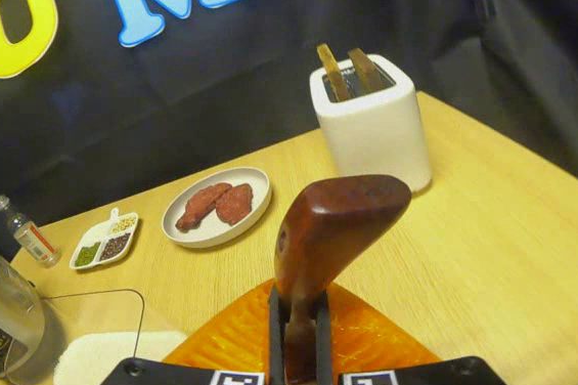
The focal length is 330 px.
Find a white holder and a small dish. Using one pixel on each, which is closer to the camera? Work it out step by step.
White holder: at (372, 129), depth ≈ 35.7 cm
Small dish: at (213, 233), depth ≈ 48.1 cm
Depths: 35.7 < 48.1
Closer: white holder
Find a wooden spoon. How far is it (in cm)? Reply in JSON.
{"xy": [345, 208], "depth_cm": 7.6}
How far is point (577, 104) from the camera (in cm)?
52.7
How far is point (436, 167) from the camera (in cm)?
44.4
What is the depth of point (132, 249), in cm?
51.4
